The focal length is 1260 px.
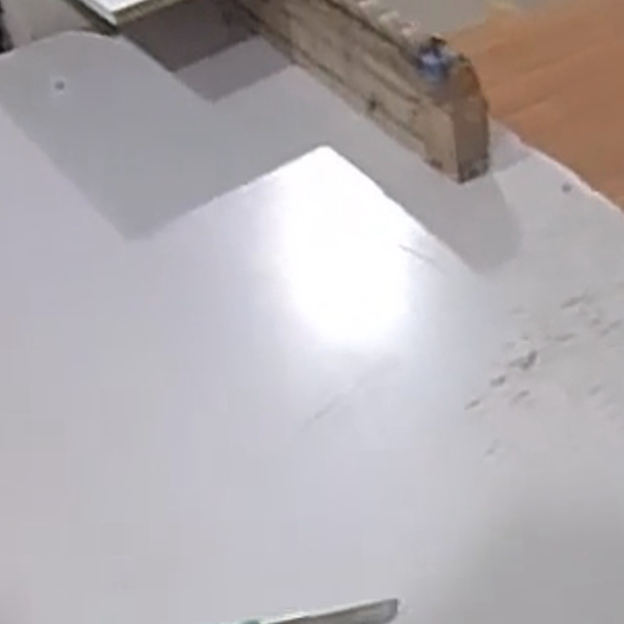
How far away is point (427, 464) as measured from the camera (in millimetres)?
1017

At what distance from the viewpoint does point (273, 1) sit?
1.452m

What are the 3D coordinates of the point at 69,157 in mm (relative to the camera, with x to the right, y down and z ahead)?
(-286, -182, 1525)

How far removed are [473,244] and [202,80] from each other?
47.4 centimetres

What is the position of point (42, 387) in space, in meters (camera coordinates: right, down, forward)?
(-0.239, 0.068, 1.134)

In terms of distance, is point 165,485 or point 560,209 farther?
point 560,209

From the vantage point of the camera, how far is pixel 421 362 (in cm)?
107.2

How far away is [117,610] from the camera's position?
0.926 metres

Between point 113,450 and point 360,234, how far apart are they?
1.037 ft

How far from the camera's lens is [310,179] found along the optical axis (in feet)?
4.143

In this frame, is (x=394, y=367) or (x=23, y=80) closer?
(x=394, y=367)

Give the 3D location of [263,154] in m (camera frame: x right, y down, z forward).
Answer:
(-0.055, -0.178, 1.456)

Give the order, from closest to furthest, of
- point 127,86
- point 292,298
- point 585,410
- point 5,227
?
point 585,410, point 292,298, point 5,227, point 127,86

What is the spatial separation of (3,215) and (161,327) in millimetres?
253

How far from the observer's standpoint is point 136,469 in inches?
41.26

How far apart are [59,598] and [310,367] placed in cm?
28.9

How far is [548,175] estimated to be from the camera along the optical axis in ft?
4.154

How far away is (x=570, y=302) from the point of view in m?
1.111

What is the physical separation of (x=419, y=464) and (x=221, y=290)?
0.277 m

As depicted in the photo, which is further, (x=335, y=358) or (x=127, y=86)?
(x=127, y=86)

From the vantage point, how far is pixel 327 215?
122.3cm

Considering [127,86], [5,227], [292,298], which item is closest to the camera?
[292,298]

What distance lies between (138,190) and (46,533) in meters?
0.580
